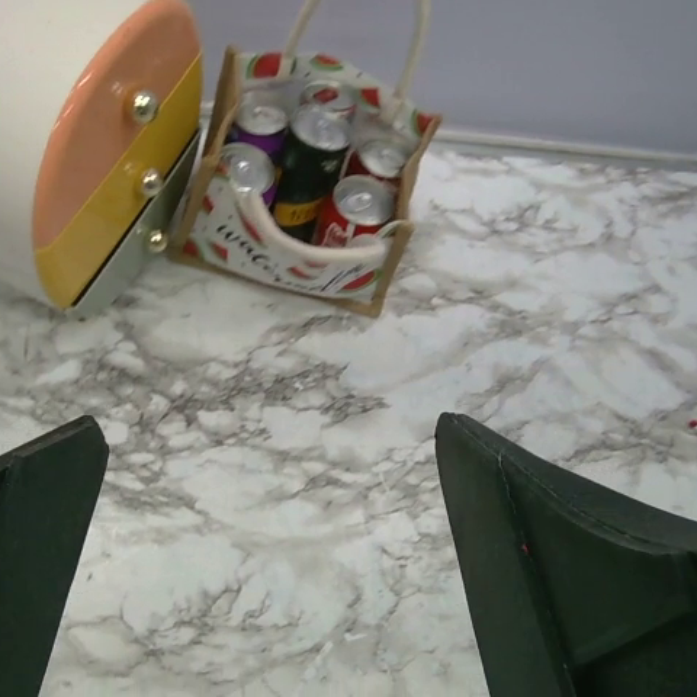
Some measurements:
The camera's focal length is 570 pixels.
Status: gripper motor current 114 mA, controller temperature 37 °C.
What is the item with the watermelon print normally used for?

It is normally used for carrying items.

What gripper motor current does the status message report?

The reported gripper motor current is 114 mA.

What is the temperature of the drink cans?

Cannot be determined from the photo.

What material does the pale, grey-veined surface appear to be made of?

It appears to be marble or a marble-patterned laminate.

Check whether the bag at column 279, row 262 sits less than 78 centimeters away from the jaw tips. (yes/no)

Yes

